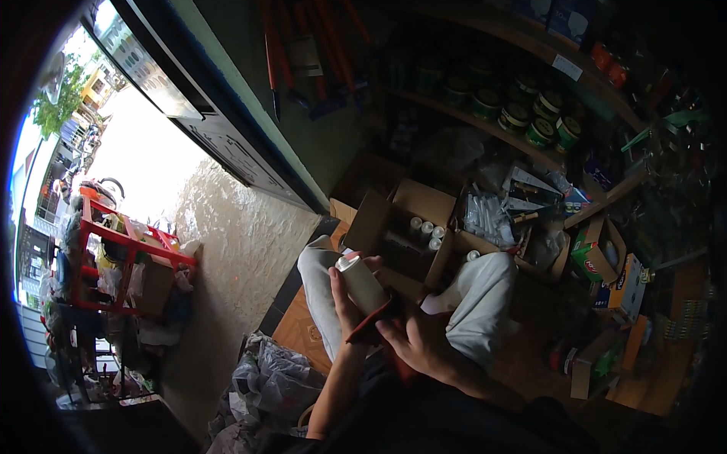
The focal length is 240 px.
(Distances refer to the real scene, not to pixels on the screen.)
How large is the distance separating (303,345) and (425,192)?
3.000 feet

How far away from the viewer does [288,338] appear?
1056mm

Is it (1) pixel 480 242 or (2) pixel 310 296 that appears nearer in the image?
(2) pixel 310 296

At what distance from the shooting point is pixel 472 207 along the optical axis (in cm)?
88.2

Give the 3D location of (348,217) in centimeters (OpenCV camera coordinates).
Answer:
(-6.3, -4.3, 101.5)

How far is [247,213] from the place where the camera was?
1.341 meters

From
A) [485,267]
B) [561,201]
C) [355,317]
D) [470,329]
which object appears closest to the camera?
[355,317]

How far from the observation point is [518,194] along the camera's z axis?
81.3 centimetres

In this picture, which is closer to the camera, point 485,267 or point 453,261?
point 485,267

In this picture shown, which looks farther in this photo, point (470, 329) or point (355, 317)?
point (470, 329)

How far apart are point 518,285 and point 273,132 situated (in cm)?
116.7

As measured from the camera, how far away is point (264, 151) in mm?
721

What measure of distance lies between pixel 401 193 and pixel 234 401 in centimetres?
123.0

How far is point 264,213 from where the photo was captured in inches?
52.49

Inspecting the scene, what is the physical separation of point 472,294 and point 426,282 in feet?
0.782

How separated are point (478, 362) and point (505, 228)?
58.4cm

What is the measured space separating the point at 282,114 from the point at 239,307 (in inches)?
44.32

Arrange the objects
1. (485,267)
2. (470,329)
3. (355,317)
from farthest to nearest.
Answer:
(485,267) > (470,329) > (355,317)

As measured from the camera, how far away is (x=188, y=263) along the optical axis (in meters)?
1.203

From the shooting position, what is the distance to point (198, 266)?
50.01 inches

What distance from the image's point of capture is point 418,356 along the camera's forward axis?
288 millimetres

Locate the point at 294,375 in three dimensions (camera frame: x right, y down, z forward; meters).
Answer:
(-0.306, 0.645, 0.842)

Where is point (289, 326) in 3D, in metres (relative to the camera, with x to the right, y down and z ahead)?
(-0.381, 0.506, 1.083)
